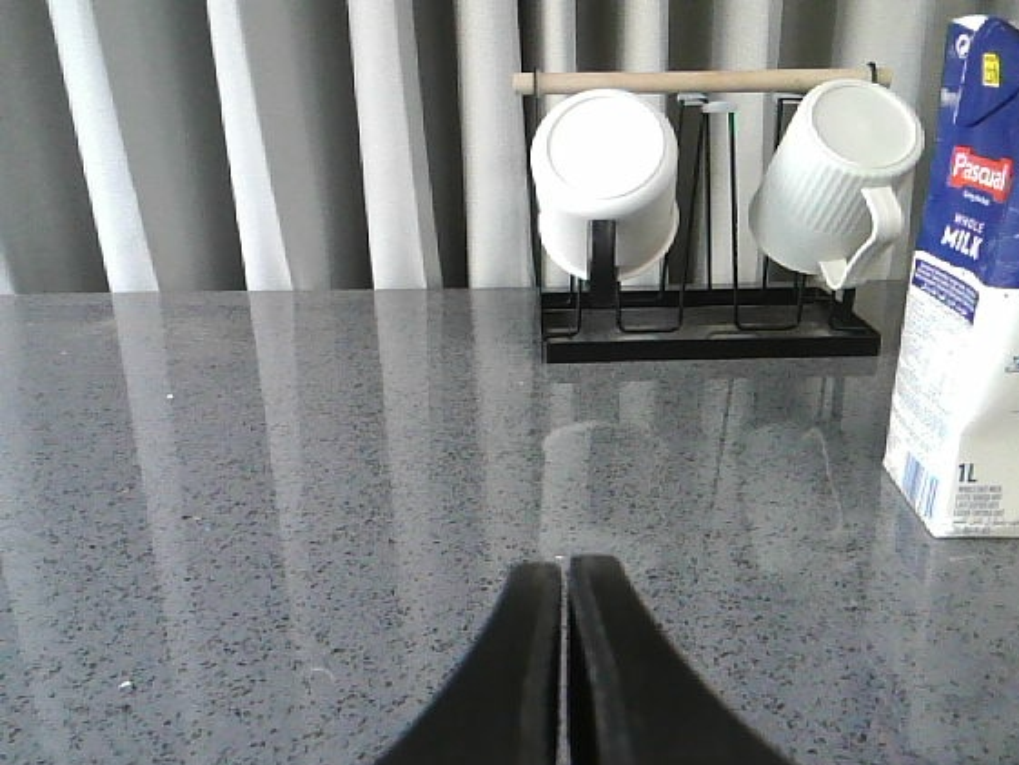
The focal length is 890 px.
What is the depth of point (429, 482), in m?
0.426
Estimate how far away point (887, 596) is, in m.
0.336
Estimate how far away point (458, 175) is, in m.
0.748
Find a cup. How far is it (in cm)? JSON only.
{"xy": [825, 208], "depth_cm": 53.2}
